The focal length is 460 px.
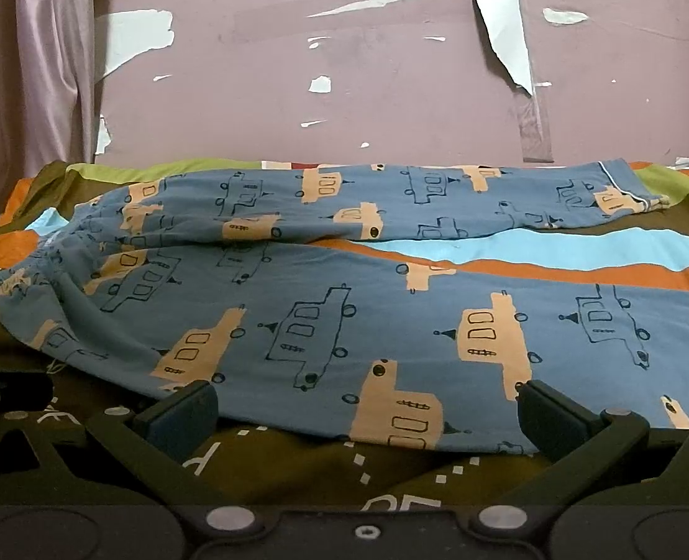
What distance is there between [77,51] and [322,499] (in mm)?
620

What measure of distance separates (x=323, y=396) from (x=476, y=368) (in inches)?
3.27

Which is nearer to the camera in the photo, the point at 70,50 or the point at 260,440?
the point at 260,440

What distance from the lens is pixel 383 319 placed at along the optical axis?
0.946 ft

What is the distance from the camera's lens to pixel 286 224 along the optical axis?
39.5 cm

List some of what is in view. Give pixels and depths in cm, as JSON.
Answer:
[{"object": "bedcover", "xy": [301, 466], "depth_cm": 18.4}, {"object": "blue pants", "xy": [338, 304], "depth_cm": 30.6}]

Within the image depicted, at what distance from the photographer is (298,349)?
0.889ft

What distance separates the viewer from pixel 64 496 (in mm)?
54

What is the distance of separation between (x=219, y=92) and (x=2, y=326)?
412 mm

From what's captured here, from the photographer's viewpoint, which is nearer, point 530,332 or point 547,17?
point 530,332

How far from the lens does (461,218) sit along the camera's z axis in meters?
0.422

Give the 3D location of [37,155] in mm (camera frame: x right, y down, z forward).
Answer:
(-469, -186, 574)

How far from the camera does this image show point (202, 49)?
21.25 inches

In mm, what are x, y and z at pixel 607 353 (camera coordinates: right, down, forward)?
(153, 44, 238)

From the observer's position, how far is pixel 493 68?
21.04 inches

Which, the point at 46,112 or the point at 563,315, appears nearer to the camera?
the point at 563,315

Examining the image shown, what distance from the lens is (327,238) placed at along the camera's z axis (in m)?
0.389

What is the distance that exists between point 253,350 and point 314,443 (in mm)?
89
